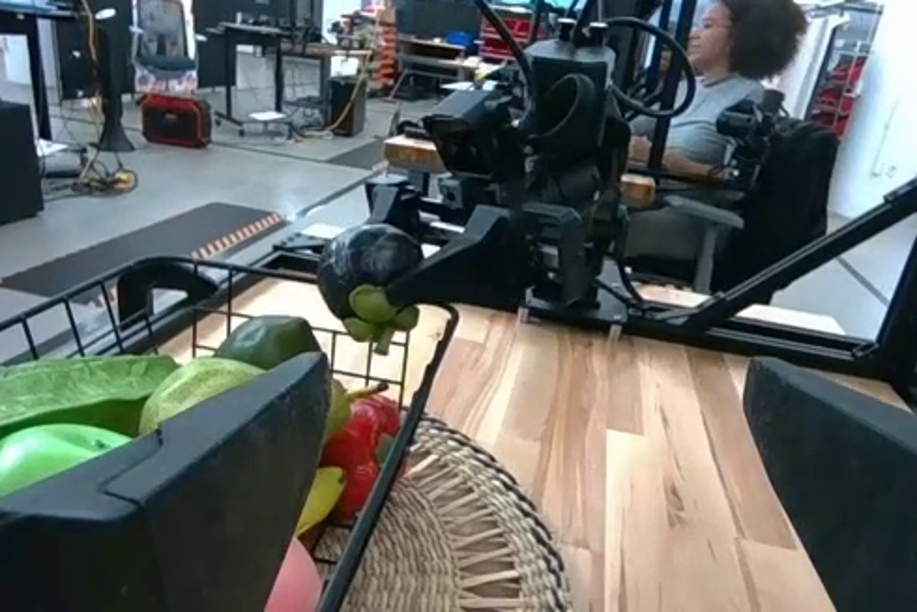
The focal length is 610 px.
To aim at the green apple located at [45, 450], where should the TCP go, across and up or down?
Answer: 182 millimetres left and 84 millimetres down
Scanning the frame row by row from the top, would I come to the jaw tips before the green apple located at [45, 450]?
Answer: yes
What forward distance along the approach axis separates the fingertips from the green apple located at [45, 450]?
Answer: 95 millimetres
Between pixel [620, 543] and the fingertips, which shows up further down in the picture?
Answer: pixel [620, 543]
